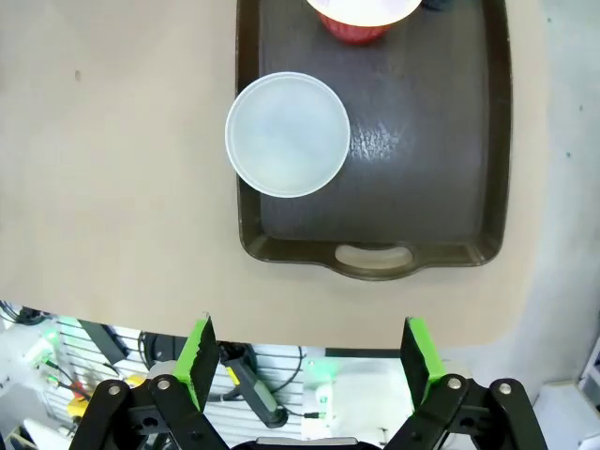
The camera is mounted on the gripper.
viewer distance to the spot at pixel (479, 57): 30.0 centimeters
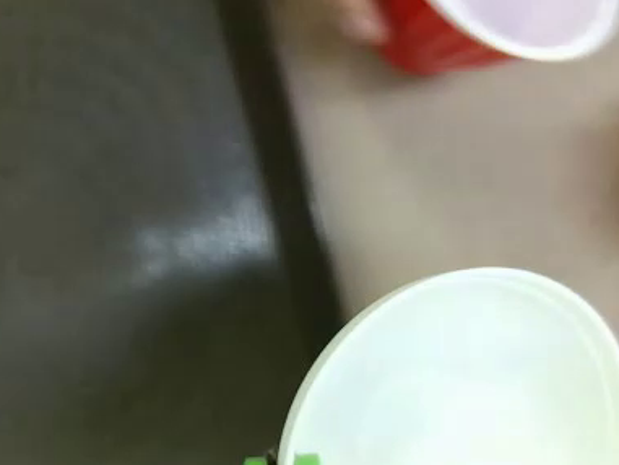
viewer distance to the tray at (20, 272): 24.0 centimeters
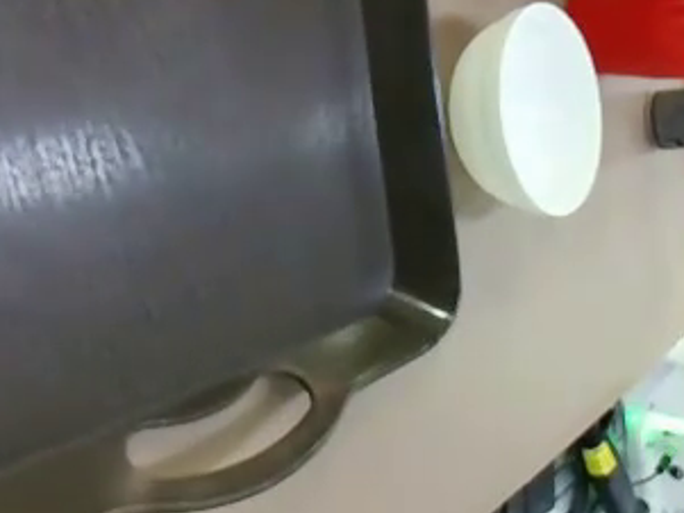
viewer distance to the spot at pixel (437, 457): 43.3 centimeters
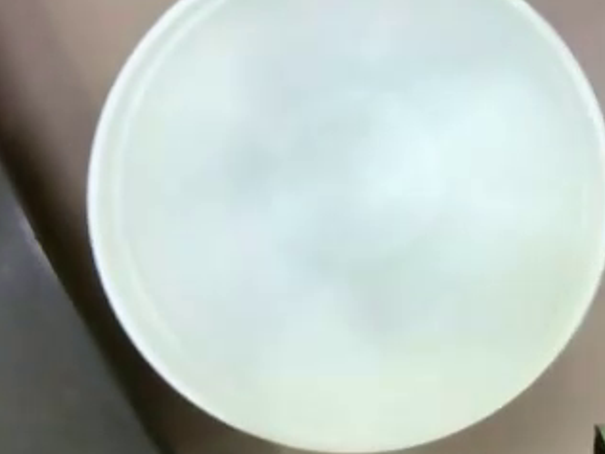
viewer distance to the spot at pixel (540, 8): 17.8 centimeters
